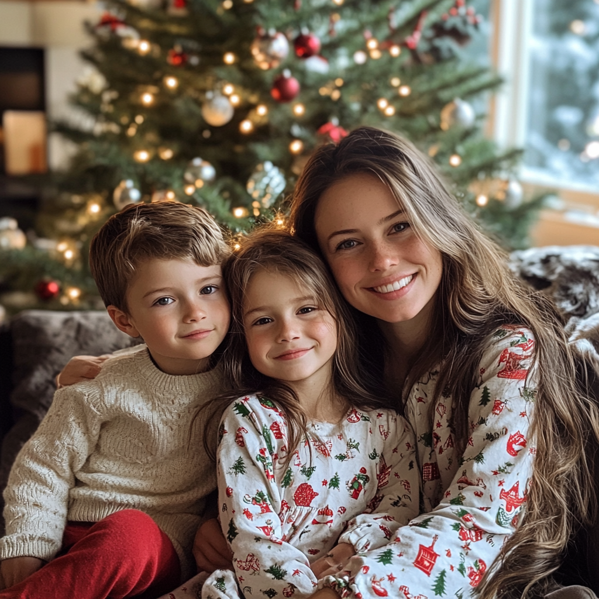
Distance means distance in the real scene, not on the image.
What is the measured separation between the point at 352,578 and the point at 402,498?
247 millimetres

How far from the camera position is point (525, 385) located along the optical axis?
1.23 meters

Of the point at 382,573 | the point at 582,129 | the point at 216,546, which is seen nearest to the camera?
the point at 382,573

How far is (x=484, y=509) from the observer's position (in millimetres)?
1142

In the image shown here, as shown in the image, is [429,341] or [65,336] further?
[65,336]

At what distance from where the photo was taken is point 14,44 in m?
4.98

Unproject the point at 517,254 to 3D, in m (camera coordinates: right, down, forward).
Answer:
(0.59, -0.12, 2.00)

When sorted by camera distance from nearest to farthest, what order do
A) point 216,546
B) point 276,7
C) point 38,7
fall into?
1. point 216,546
2. point 276,7
3. point 38,7

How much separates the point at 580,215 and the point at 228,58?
1.81 metres

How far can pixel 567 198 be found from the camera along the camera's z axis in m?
3.45

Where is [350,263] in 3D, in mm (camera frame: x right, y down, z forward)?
(91, -65, 1340)

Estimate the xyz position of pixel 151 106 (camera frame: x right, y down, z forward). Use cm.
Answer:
(-54, -70, 269)

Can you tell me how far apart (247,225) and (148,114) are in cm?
127

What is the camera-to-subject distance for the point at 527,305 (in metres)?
1.40

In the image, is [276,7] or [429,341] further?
[276,7]

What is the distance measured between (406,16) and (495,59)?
3.78ft

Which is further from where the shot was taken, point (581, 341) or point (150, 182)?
point (150, 182)

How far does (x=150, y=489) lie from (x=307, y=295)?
0.46 metres

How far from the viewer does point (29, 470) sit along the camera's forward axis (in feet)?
4.36

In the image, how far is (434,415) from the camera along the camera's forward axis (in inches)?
52.1

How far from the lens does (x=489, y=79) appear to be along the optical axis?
2889mm

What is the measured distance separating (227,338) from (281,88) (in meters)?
1.12

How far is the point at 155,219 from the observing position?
1316 mm
